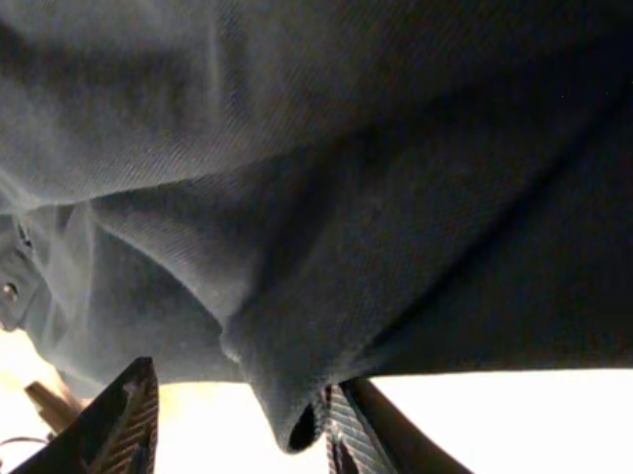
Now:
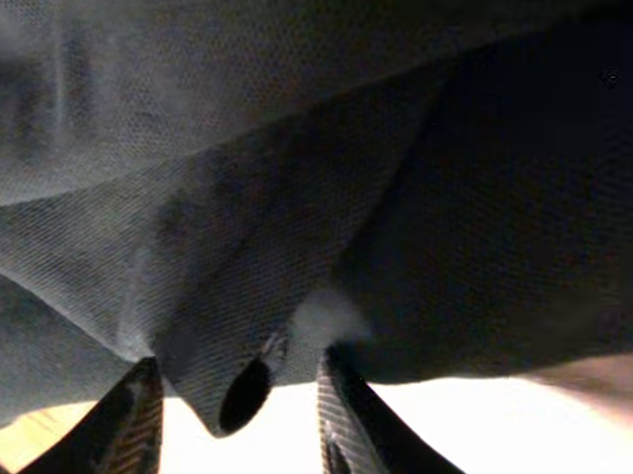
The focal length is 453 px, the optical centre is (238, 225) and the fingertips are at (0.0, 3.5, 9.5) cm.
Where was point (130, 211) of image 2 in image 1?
[267, 195]
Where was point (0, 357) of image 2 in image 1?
[130, 333]
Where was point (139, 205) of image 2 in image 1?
[278, 188]
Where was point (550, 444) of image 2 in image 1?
out of view
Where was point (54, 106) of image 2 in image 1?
[209, 89]
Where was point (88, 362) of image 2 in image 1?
[208, 344]
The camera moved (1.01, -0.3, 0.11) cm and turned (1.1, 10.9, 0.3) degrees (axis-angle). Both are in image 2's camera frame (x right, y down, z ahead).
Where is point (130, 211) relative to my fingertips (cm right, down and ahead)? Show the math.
Same point in image 1: (267, 195)
Lens distortion: small
Corrected for the turn = (267, 195) rotated by (-1.1, -10.9, -0.3) degrees = (180, 204)
Disparity in x = 180 - 130 = 50 px
Pixels from centre = 180 - 238 = -58 px
Depth = (focal length · move right - pixels from centre · move ahead) / disparity = (453 · 1.01 - (-58) · 0.11) / 50 = (457.53 - (-6.38)) / 50 = 463.91 / 50 = 9.3 cm
Right of the camera = (x - centre x) · depth / focal length = (130 - 238) · 9.3 / 453 = -2.2 cm
Down from the camera = (y - centre y) · depth / focal length = (211 - 225) · 9.3 / 453 = -0.3 cm
Offset = (right, down, depth) - fingertips = (-2.2, -0.3, 9.3) - (0.0, 3.5, 9.5) = (-2.2, -3.8, -0.2) cm
Between the fingers? no
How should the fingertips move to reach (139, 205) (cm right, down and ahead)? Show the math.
Same point in image 1: (278, 188)
Lens distortion: small
Corrected for the turn = (278, 188) rotated by (-1.1, -10.9, -0.3) degrees = (191, 197)
Disparity in x = 191 - 139 = 52 px
Pixels from centre = 191 - 238 = -47 px
Depth = (focal length · move right - pixels from centre · move ahead) / disparity = (453 · 1.01 - (-47) · 0.11) / 52 = (457.53 - (-5.17)) / 52 = 462.7 / 52 = 8.9 cm
Right of the camera = (x - centre x) · depth / focal length = (139 - 238) · 8.9 / 453 = -1.9 cm
Down from the camera = (y - centre y) · depth / focal length = (205 - 225) · 8.9 / 453 = -0.4 cm
Offset = (right, down, depth) - fingertips = (-1.9, -0.4, 8.9) - (0.0, 3.5, 9.5) = (-1.9, -3.9, -0.6) cm
Between the fingers? no
